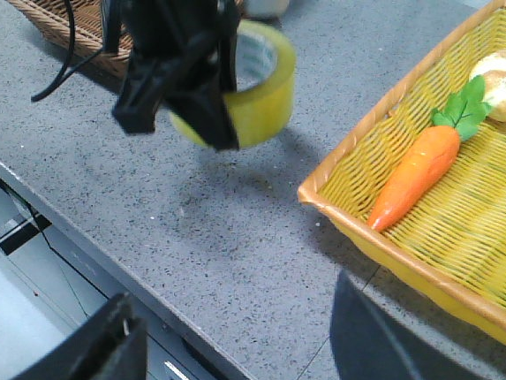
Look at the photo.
**If the jaws kept going straight ahead, would they pass within 10 millimeters of the tape? Yes or no?**
no

**how far ahead of the gripper tips is the yellow basket near (448, 249) along its axis**
229 millimeters

**Are my fingertips within 570 millimeters of the orange toy carrot? Yes or no?**
yes

**Which way should the end effector shift to line up with the yellow basket near (448, 249), left or right?**
right

**Along the approach direction, how far is the tape past the fingertips?**
234 millimeters

